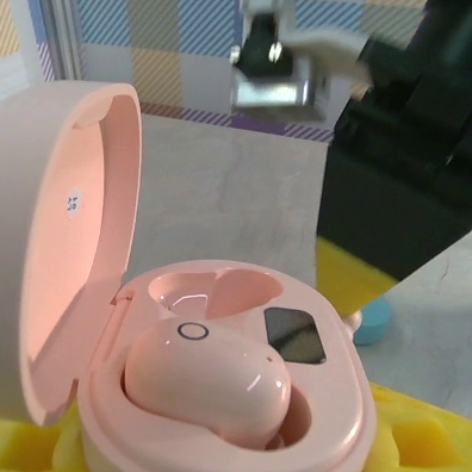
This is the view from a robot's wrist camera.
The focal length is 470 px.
### The location of the earbud @ column 216, row 379: how do I move the pink charging case @ column 7, row 317 there, using the camera's left/right, up/down and forward/back? Report lengths in millimeters. Positive means left and up and forward. Return JSON.
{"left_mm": -20, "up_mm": -9, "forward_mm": 10}

### To bring the earbud to the lid, should the robot move it toward the left or the right side of the image? Return JSON.
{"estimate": "left"}

### On screen, relative to the lid, is the earbud up or down? Return JSON.
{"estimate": "down"}

